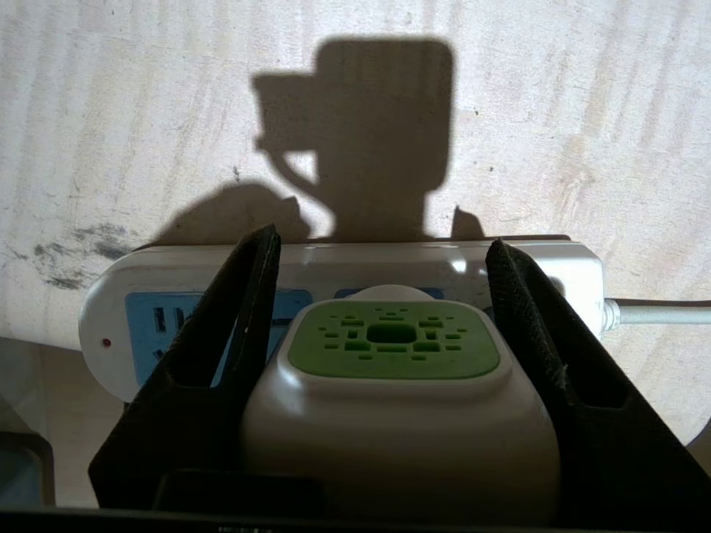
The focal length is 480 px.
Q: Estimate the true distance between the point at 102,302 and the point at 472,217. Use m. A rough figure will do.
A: Approximately 0.14 m.
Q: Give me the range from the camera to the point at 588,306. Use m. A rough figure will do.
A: Approximately 0.17 m.
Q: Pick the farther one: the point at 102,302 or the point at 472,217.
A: The point at 472,217.
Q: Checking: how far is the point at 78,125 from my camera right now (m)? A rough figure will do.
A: Approximately 0.18 m.
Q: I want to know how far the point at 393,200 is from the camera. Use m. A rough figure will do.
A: Approximately 0.19 m.
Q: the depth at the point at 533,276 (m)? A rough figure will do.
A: Approximately 0.11 m.
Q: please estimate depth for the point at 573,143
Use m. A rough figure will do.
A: Approximately 0.18 m.
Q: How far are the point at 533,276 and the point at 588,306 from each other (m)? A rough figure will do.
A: Approximately 0.07 m.
